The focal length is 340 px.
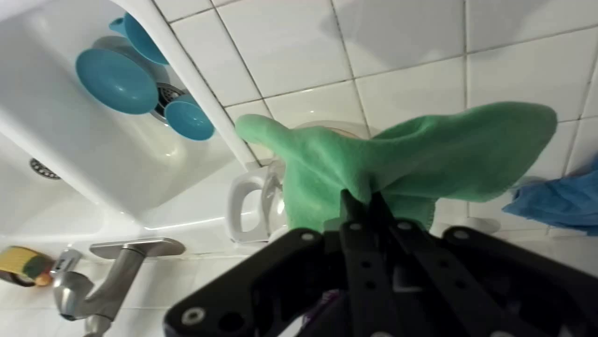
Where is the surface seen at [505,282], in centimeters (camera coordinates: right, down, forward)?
(6.4, 3.5, 10.8)

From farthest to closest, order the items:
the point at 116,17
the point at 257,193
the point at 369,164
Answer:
the point at 116,17, the point at 257,193, the point at 369,164

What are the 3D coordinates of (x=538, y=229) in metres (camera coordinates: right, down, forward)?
(0.371, 0.091, 0.538)

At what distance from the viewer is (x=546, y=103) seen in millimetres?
361

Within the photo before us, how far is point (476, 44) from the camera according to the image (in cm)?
32.4

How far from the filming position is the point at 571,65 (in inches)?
12.82

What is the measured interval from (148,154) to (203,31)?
1.697ft

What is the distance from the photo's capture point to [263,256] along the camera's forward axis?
4.31 inches

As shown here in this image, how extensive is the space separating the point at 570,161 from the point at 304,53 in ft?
1.133

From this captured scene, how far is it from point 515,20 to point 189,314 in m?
0.349

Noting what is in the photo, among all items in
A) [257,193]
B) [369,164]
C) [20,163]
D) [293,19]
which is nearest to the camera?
[369,164]

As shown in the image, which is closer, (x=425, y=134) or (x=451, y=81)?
(x=425, y=134)

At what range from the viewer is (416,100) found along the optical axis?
0.382 metres

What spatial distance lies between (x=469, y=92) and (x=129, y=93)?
0.597 metres

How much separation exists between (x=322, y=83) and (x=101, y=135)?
1.806 feet

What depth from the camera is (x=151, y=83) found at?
2.081ft

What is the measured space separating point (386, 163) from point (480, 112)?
2.00 inches

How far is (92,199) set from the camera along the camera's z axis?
2.331 feet

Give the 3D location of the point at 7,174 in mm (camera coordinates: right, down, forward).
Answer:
(-770, 9, 898)

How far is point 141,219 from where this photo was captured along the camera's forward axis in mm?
720

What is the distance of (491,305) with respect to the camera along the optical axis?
79 mm

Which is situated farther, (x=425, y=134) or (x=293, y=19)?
(x=293, y=19)

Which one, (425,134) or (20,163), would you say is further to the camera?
(20,163)
